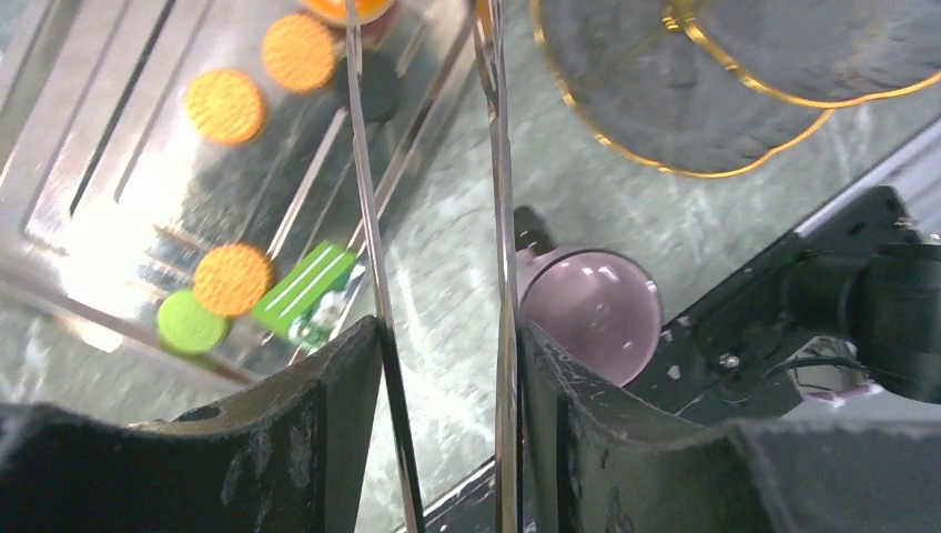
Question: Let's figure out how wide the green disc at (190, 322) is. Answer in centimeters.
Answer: I'd estimate 4.6 centimeters.

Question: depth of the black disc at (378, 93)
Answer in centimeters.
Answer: Maybe 32.2 centimeters.

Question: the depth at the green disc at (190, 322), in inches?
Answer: Depth: 12.8 inches.

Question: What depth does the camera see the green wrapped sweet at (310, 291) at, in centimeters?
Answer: 30.9 centimeters or so.

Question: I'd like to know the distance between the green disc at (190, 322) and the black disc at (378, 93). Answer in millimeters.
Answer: The distance is about 202 millimeters.

